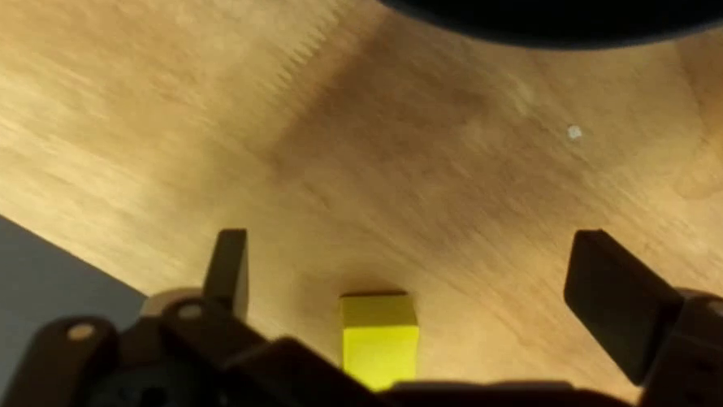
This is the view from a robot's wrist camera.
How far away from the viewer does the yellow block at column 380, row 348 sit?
It's 221 millimeters away.

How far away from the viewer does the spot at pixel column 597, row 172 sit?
It's 216 millimeters away.

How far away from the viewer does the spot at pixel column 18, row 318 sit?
It's 228 millimeters away.

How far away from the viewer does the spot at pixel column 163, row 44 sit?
It's 179 millimeters away.

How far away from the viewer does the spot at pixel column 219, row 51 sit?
It's 182 millimeters away.

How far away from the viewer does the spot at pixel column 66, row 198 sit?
It's 201 millimeters away.

